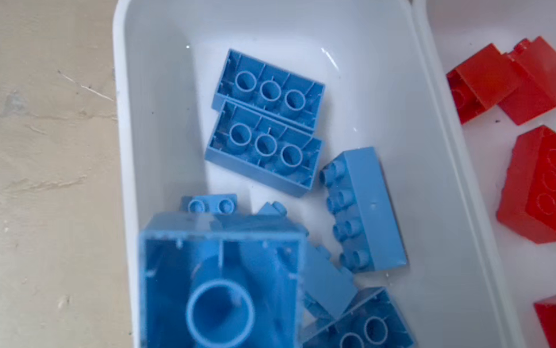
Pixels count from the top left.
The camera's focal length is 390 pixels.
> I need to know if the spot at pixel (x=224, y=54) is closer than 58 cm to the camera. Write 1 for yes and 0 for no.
1
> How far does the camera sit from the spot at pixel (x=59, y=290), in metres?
0.197 m, roughly.
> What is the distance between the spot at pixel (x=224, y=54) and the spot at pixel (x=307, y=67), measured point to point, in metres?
roughly 0.058 m
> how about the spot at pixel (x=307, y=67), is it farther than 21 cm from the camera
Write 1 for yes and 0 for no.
1
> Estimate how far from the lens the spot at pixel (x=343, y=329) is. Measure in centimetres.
It's 21.4 cm away.
